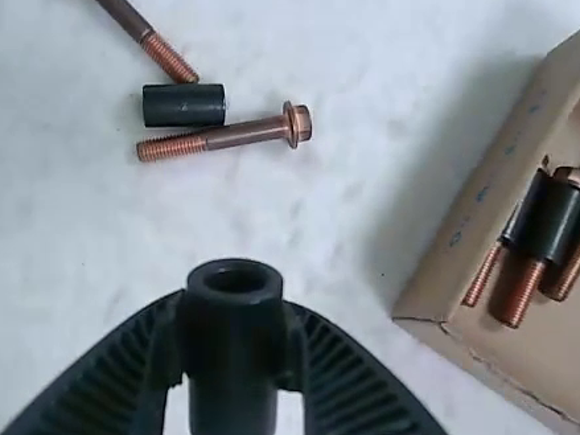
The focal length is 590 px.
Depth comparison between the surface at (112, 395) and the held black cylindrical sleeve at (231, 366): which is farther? the held black cylindrical sleeve at (231, 366)
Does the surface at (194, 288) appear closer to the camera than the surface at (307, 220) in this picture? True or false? true
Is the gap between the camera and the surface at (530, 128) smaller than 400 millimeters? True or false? true
